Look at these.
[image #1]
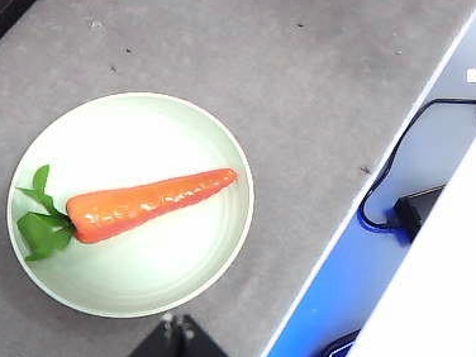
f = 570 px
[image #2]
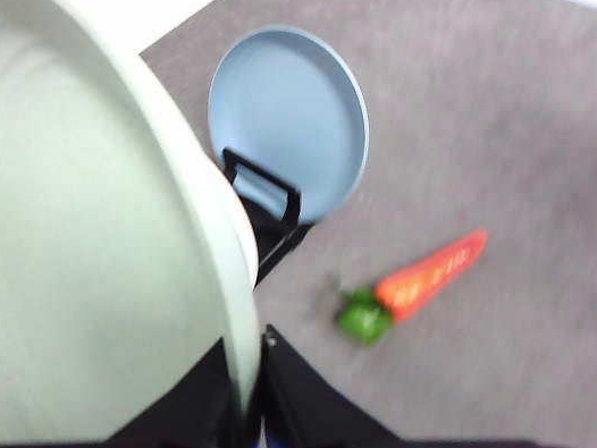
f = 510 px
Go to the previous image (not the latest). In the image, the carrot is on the left.
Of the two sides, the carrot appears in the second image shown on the right.
